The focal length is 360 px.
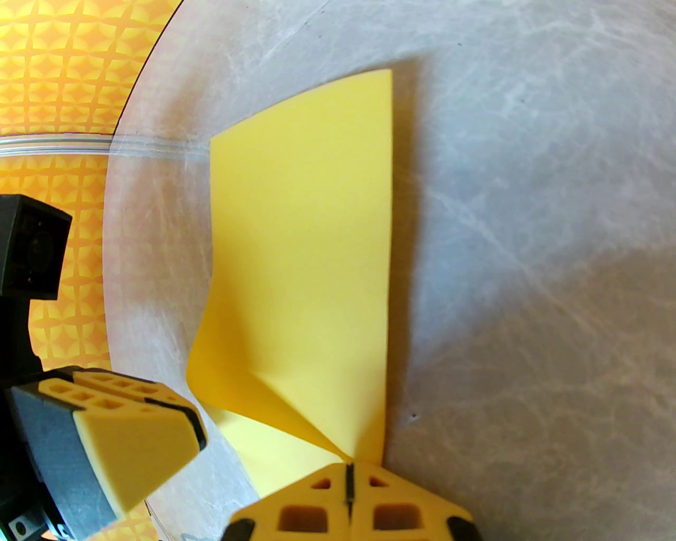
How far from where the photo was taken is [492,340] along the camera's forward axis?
0.065 meters

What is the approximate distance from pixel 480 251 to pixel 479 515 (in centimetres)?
6.1

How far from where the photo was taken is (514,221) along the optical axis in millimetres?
60

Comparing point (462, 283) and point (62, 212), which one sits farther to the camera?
point (62, 212)

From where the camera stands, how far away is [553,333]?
0.056m

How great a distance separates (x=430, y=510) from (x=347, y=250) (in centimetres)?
6.5

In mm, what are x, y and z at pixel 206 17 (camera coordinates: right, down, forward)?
(-98, -196, 177)

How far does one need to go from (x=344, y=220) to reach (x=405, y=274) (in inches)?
0.83

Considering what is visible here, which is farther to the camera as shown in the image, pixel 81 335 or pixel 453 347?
pixel 81 335

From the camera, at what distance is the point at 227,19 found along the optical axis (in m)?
0.149

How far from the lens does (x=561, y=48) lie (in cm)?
4.6

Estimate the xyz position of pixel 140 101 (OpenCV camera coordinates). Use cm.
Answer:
(-24.1, -22.5, 31.8)

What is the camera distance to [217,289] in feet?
0.457

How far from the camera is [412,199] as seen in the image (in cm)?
7.6

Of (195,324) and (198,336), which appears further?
(195,324)

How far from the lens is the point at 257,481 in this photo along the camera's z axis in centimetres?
13.3

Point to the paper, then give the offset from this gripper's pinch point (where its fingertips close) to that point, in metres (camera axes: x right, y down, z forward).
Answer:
[307,238], offset (-0.012, -0.063, 0.006)

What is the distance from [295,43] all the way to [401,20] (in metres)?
0.049
